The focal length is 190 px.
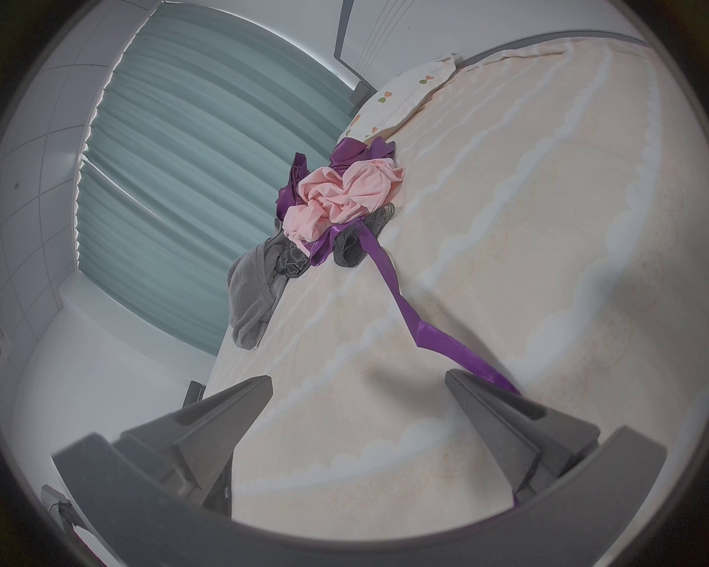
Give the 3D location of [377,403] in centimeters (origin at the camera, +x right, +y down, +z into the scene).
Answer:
(1.4, 7.0, 10.1)

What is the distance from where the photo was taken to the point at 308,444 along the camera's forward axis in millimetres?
119

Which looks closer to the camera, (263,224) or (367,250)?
(367,250)

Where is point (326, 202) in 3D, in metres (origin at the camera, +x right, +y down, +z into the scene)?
(-0.042, -0.125, 0.279)

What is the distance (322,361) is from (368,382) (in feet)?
0.204

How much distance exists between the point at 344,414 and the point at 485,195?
0.577 feet

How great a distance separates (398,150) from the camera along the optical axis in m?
0.287

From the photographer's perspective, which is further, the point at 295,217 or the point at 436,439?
the point at 295,217

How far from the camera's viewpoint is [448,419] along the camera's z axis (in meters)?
0.071

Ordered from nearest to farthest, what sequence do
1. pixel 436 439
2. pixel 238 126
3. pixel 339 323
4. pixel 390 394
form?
pixel 436 439, pixel 390 394, pixel 339 323, pixel 238 126

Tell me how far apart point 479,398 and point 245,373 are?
0.420 metres

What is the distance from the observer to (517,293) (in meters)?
0.073

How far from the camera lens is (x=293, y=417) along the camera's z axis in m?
0.152

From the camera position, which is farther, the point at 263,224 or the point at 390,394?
the point at 263,224

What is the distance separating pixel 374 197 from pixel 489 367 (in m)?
0.205

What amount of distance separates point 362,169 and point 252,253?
29.3cm

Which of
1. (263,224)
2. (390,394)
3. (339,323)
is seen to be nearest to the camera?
(390,394)

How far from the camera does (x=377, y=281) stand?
16.1cm

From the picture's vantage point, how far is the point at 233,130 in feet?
3.218

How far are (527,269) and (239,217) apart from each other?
5.670 ft

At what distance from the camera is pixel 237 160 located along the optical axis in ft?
3.657

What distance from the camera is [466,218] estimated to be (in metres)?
0.113

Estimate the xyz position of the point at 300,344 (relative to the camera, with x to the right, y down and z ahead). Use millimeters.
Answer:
(-64, 72, 216)
